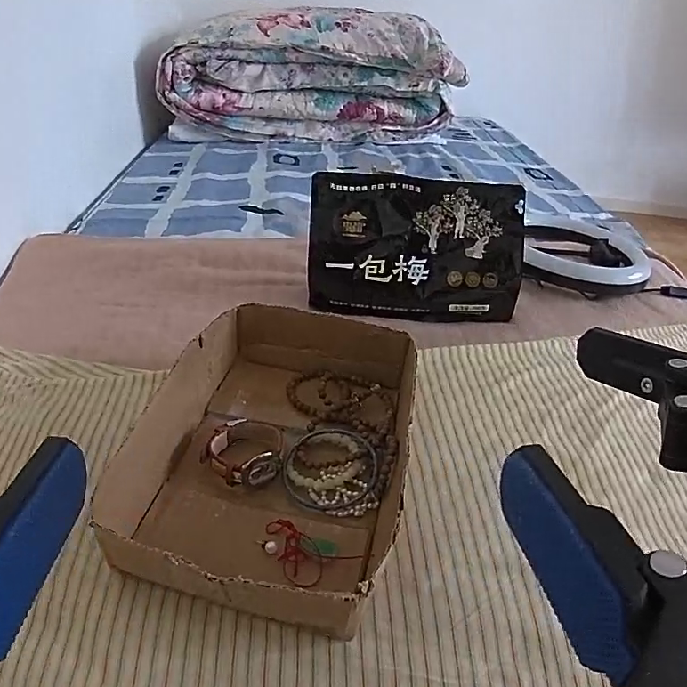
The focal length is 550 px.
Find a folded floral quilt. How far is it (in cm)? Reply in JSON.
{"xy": [307, 76], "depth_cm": 122.7}
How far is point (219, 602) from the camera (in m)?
0.289
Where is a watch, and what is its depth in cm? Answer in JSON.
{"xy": [242, 453], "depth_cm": 40.9}
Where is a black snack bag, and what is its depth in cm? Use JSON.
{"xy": [416, 260], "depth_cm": 57.6}
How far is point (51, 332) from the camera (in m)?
0.549
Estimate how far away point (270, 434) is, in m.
0.420
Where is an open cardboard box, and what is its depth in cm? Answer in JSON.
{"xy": [143, 472], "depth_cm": 35.4}
